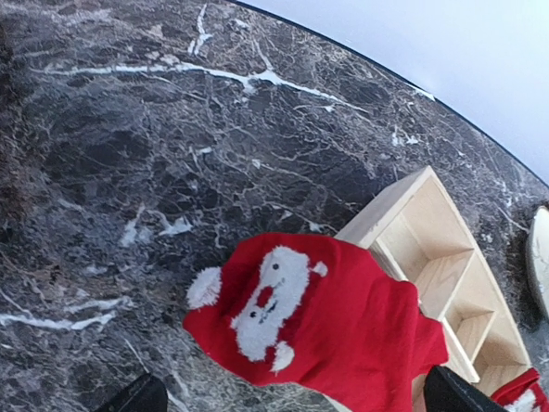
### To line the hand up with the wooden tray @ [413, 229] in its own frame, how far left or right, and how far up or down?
right: 11cm; down: 3cm

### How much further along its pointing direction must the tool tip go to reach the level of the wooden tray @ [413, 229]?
18cm

